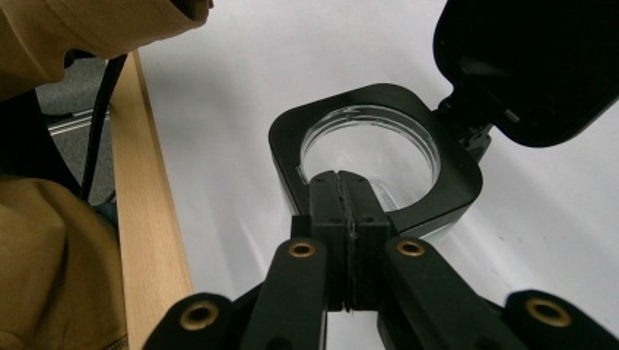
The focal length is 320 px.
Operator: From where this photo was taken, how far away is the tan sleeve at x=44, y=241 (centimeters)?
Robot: 21.5 cm.
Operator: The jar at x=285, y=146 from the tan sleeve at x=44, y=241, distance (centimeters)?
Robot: 19.9 cm.
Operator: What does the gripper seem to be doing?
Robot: It seems to be reaching for or handling the clear container with a black rim.
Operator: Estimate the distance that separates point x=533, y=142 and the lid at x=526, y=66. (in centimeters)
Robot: 2.7 cm.
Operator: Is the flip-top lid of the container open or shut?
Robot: The lid is open.
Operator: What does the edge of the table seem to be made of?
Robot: It seems to be made of light-colored wood.
